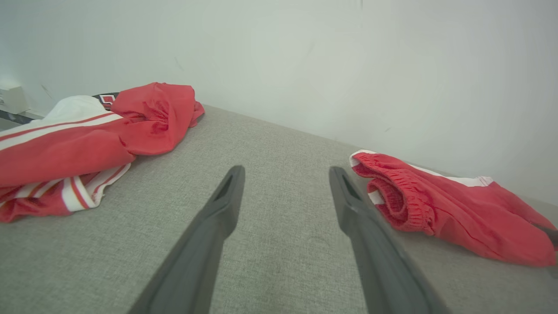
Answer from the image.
**What's the range from the camera to pixel <103, 58>?
1: 22 in
2: 13 in**
1

**Which sits in front relative to the camera, pixel <145, 192> or pixel <373, 192>?
1: pixel <145, 192>
2: pixel <373, 192>**
1

**Quick check: how far is pixel <373, 192> from pixel <145, 192>?
1: 10 in
2: 7 in**
1

